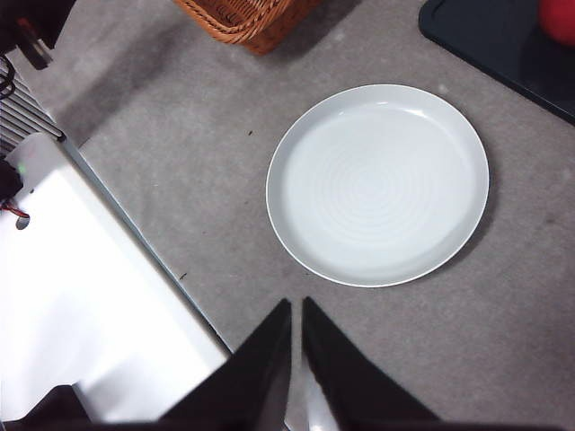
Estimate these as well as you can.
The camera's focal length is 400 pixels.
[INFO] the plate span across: 18.5 centimeters
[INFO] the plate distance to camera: 35.5 centimeters
